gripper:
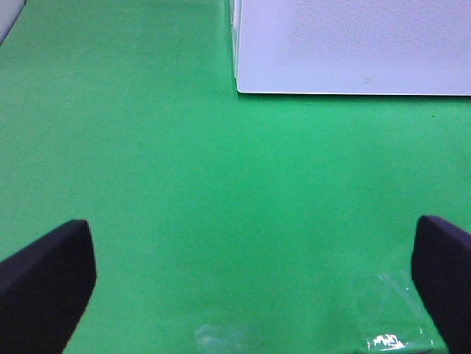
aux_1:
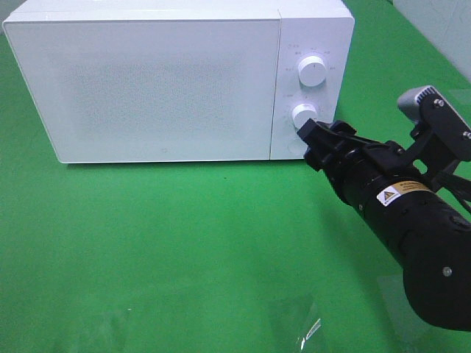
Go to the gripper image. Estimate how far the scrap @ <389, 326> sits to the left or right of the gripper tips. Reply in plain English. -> 0.117 meters to the right or so.
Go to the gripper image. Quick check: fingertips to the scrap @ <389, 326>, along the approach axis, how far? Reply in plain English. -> The scrap @ <389, 326> is 0.163 meters ahead.
